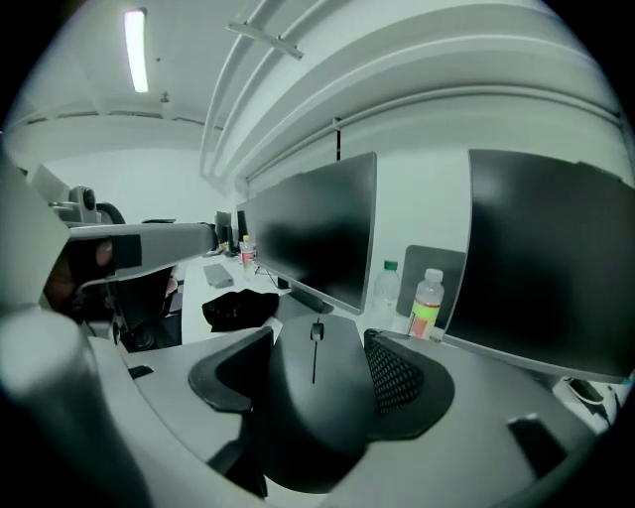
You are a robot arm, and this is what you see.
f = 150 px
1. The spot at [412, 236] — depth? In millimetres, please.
615 millimetres.
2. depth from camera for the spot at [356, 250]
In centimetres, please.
27.7 centimetres.
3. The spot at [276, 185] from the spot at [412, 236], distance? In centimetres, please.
60.7 centimetres.
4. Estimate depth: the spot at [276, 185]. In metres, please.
0.469 metres.
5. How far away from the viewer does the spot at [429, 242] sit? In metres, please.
0.563 metres.
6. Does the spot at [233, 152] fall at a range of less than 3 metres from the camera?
Yep.
